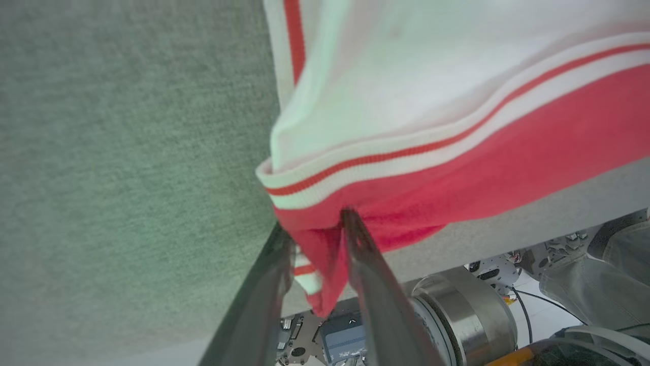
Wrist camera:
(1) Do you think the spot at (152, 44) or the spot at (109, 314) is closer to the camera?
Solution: the spot at (152, 44)
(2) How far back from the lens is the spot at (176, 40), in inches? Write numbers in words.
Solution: three inches
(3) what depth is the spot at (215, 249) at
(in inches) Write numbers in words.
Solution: four inches
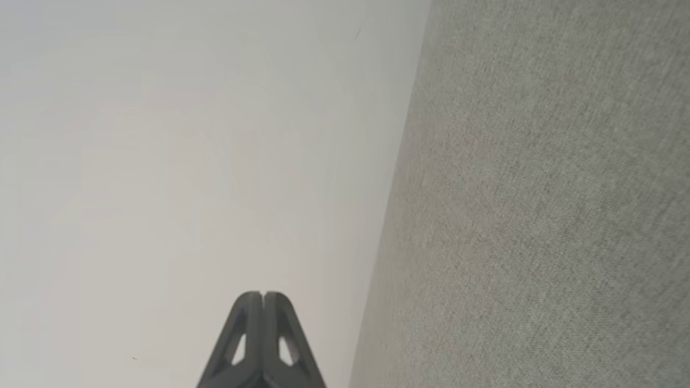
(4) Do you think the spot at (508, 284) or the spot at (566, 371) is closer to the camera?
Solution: the spot at (566, 371)
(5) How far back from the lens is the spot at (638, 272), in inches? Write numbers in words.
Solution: six inches
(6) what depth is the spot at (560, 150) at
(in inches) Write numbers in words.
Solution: eight inches
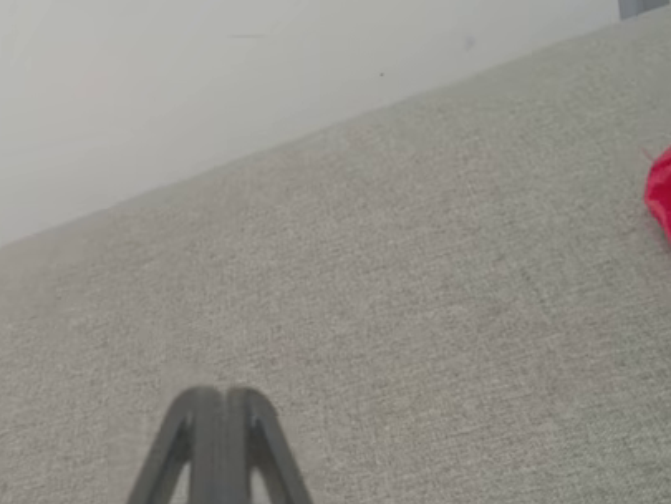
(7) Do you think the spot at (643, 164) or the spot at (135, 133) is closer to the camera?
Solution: the spot at (643, 164)
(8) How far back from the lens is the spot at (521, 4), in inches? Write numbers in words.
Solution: twenty-three inches
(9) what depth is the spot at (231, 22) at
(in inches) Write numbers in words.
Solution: twenty-two inches
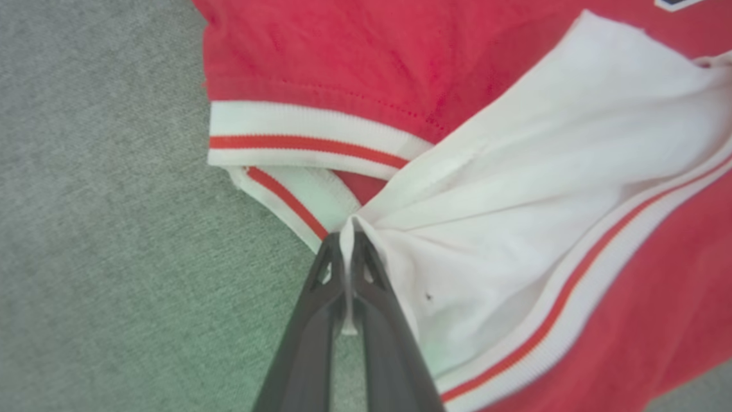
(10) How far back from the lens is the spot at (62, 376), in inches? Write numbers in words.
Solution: five inches
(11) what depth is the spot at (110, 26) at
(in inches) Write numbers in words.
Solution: five inches
